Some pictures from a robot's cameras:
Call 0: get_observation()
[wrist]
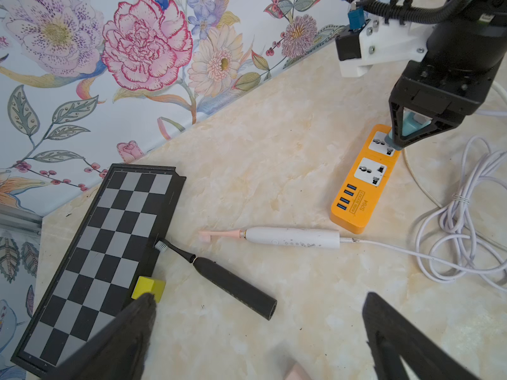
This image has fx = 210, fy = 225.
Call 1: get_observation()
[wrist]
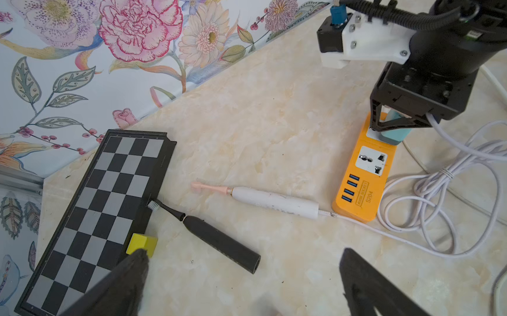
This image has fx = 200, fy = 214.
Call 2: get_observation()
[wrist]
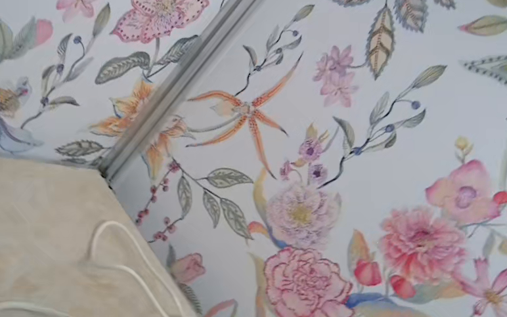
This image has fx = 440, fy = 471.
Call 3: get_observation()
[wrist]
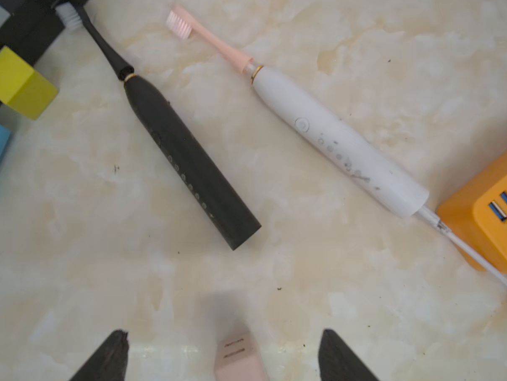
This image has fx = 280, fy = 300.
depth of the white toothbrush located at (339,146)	192 mm
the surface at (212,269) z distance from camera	193 mm
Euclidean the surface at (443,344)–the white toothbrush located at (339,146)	137 mm
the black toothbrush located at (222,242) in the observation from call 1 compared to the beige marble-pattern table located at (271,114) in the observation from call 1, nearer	the black toothbrush
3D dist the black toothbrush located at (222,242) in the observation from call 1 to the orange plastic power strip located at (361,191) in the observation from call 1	206 mm
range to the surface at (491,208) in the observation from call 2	666 mm
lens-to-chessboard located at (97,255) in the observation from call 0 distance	360 mm
